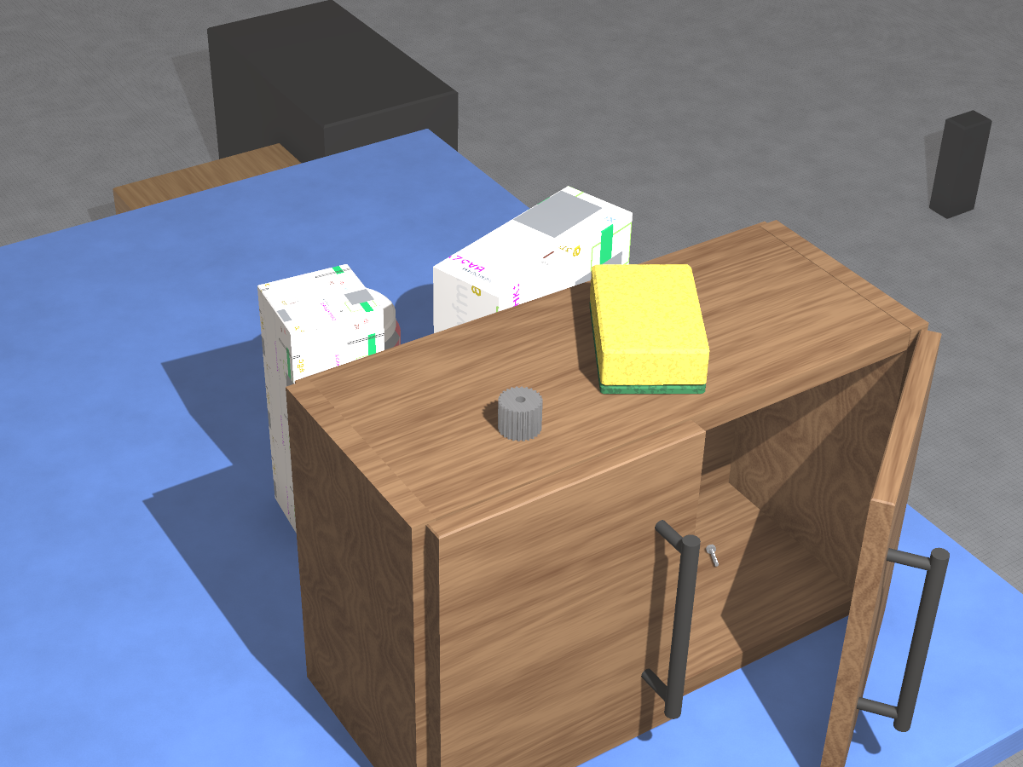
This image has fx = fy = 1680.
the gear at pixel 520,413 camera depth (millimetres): 982
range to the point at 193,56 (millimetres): 3935
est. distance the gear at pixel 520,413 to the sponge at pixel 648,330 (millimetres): 106
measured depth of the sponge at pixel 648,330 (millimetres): 1032
